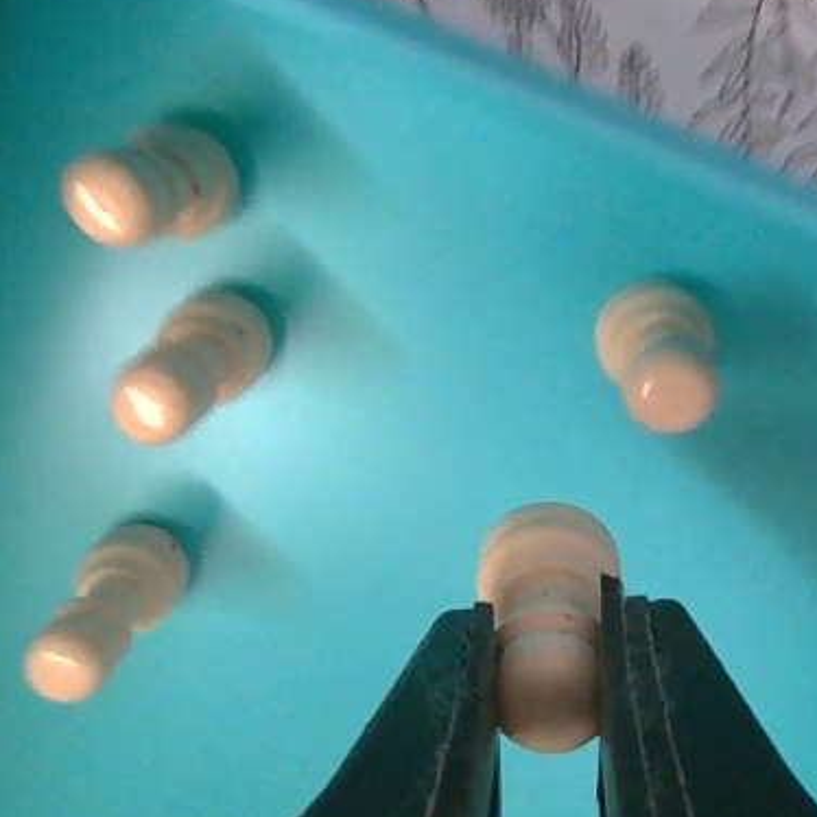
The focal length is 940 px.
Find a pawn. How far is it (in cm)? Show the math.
Pixel: (136, 573)
Edge pixels: (51, 699), (164, 530)
Apparent size = sqrt((164 - 51)^2 + (699 - 530)^2) = 203 px
Actual size ≈ 2.9 cm
Distance = focal length * actual size / apparent size = 940 * 2.9 / 203 = 13.4 cm
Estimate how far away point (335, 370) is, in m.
0.139
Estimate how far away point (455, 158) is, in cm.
13.1
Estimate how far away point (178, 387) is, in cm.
11.4
